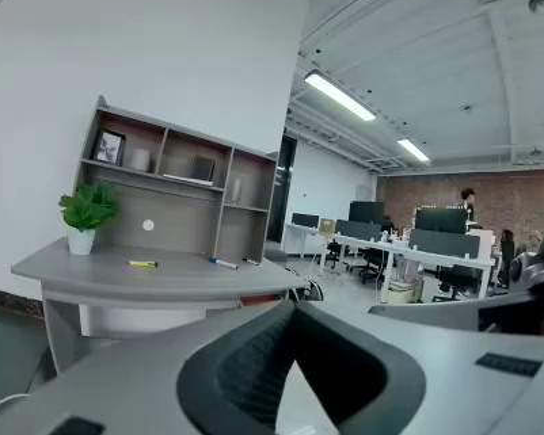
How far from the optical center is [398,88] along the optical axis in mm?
2147

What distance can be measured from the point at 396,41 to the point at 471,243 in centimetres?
224.7

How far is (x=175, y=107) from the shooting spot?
884mm

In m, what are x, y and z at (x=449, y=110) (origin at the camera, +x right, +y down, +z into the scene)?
(2.696, -1.581, 2.182)

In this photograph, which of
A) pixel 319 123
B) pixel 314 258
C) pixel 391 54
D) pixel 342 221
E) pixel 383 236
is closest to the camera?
pixel 391 54

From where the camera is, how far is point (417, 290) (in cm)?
235.8

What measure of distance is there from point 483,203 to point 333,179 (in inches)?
138.59

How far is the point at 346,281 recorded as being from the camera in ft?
10.406

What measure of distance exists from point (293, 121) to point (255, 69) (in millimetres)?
2984

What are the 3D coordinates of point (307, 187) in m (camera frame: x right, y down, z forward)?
(0.787, -0.668, 4.494)

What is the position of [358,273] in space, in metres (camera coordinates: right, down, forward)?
(1.654, 1.109, 3.723)

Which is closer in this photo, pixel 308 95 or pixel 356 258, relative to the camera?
pixel 308 95

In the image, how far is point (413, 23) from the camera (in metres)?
1.143

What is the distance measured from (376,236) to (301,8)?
2702 mm

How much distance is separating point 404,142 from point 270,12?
3.109 m

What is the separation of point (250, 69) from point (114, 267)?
120.1 cm

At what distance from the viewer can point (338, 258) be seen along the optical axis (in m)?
4.099

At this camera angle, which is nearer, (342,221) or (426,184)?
(342,221)

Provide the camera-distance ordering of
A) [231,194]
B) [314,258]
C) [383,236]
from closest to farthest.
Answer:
[231,194] < [383,236] < [314,258]

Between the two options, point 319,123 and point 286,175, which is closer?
point 319,123

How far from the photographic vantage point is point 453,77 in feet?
5.176

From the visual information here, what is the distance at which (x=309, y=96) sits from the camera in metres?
2.801

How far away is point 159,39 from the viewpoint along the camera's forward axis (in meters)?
0.771
